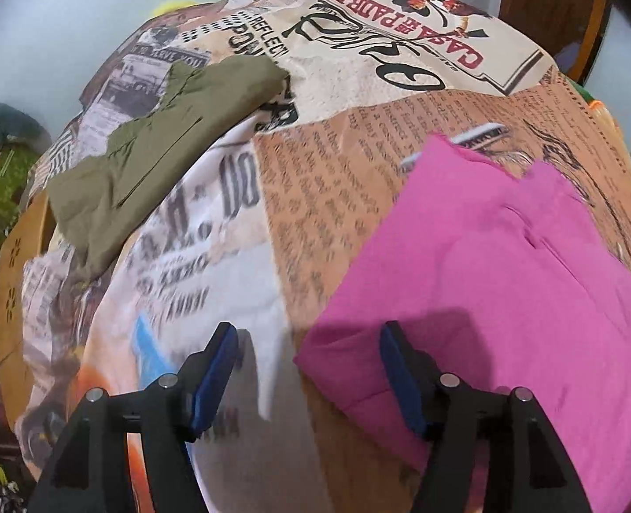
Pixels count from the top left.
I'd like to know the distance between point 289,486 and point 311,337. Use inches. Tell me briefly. Going straight from point 289,486 to point 311,337 covers 2.9 in.
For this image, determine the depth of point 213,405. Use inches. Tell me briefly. In camera coordinates, point 213,405 has a depth of 3.0 in.
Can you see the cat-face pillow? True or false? False
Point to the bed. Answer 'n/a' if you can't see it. 228,256
